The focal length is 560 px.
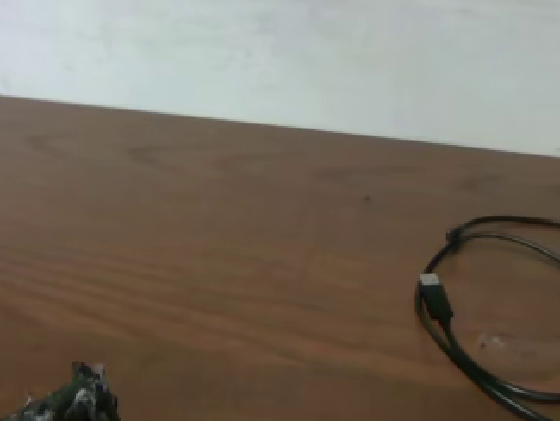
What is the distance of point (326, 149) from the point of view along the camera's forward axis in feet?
1.929

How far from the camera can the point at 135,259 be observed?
42.9 cm

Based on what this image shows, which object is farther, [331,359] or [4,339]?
[4,339]

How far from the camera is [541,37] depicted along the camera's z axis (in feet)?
1.684

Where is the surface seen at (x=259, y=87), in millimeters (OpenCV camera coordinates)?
(-20, -136, 634)

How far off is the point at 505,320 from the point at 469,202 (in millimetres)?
156

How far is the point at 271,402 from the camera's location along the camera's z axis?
1.003 feet

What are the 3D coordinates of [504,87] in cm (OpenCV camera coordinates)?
(23.0, -12.8, 54.7)

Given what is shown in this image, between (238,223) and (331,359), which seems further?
(238,223)

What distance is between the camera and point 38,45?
696mm

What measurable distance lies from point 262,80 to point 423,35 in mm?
182

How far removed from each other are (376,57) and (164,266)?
1.021 ft

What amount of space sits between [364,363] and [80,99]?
1.733ft

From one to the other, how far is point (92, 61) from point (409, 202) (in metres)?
0.412

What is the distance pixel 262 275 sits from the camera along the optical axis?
15.94 inches

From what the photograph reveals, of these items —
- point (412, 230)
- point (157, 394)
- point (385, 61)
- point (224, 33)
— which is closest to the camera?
point (157, 394)

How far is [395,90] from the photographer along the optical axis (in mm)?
586

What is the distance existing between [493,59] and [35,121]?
49.4 centimetres

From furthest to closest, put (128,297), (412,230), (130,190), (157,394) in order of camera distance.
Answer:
1. (130,190)
2. (412,230)
3. (128,297)
4. (157,394)

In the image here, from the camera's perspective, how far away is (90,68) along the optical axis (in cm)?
68.8

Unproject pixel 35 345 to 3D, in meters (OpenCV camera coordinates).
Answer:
(-0.140, 0.080, 0.357)

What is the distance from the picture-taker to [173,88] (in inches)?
26.34

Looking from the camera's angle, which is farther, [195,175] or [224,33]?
[224,33]
